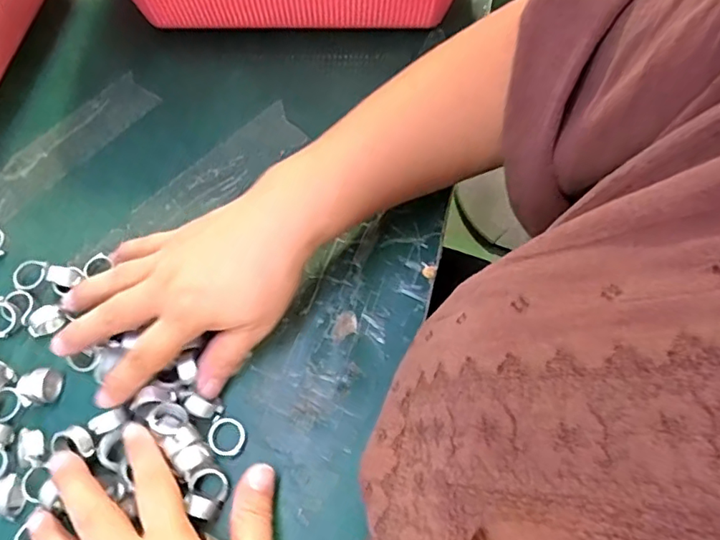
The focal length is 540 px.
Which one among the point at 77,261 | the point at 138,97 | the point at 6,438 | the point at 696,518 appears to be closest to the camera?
the point at 696,518

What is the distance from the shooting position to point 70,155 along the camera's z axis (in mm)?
391

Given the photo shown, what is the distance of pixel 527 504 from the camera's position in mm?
191

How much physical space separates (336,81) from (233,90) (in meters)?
0.082

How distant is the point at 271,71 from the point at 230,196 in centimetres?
11.7

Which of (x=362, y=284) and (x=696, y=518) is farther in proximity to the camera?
(x=362, y=284)

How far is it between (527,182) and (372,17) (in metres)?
0.207

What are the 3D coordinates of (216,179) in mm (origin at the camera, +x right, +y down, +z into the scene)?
(-105, -66, 389)

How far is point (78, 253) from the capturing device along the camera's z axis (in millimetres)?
362

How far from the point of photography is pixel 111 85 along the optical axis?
0.422 metres

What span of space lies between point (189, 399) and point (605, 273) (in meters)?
0.226

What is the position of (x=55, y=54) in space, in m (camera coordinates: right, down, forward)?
(-0.250, -0.176, 0.427)

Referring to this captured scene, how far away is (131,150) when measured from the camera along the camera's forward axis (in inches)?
15.51

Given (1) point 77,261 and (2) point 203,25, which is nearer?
(1) point 77,261

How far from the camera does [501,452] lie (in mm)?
203

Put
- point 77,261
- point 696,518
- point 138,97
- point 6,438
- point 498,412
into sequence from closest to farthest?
1. point 696,518
2. point 498,412
3. point 6,438
4. point 77,261
5. point 138,97

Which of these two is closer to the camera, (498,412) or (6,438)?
(498,412)

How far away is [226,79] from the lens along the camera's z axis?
422mm

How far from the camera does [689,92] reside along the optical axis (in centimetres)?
22.2

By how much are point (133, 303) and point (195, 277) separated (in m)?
0.043

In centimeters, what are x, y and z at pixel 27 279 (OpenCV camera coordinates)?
(-22.3, 0.7, 34.9)

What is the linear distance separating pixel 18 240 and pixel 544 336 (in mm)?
346

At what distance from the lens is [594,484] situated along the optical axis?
0.179 meters
